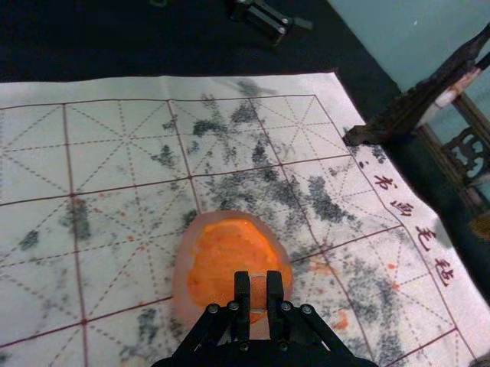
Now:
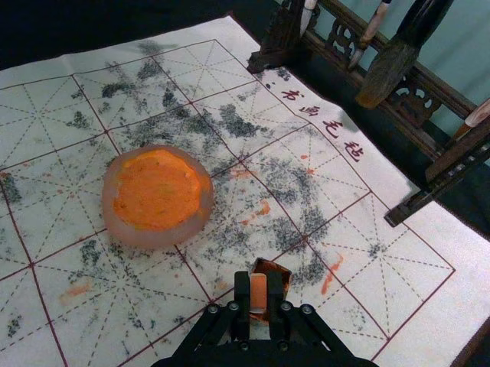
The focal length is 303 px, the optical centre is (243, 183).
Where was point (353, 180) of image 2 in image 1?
[439, 308]
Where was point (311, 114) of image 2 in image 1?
[404, 213]
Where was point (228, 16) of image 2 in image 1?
[332, 72]
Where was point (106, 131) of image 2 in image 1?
[189, 177]
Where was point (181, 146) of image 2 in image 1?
[262, 215]
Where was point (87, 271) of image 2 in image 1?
[141, 350]
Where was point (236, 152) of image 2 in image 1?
[318, 239]
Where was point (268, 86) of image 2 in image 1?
[361, 164]
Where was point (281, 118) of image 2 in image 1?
[371, 208]
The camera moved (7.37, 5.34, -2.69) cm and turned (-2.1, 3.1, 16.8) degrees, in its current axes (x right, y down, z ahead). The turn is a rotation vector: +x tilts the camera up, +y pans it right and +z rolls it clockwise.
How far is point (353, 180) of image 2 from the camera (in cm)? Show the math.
In image 1: (439, 308)
Lens distortion: small
Corrected for the turn = (439, 308) rotated by (2.1, -3.1, -16.8) degrees = (439, 235)
Parallax in x = 439 - 353 = 86 px
Pixels from centre = 439 - 243 = 196 px
Depth = (focal length × move right - pixels from centre × move ahead) / parallax = (303 × 7.37 - 196 × (-2.69)) / 86 = (2233.11 - (-527.24)) / 86 = 2760.35 / 86 = 32.1 cm
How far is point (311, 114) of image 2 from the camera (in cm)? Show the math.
In image 1: (404, 213)
Lens distortion: small
Corrected for the turn = (404, 213) rotated by (2.1, -3.1, -16.8) degrees = (384, 157)
Parallax in x = 384 - 311 = 73 px
Pixels from centre = 384 - 243 = 141 px
Depth = (focal length × move right - pixels from centre × move ahead) / parallax = (303 × 7.37 - 141 × (-2.69)) / 73 = (2233.11 - (-379.29)) / 73 = 2612.4 / 73 = 35.8 cm
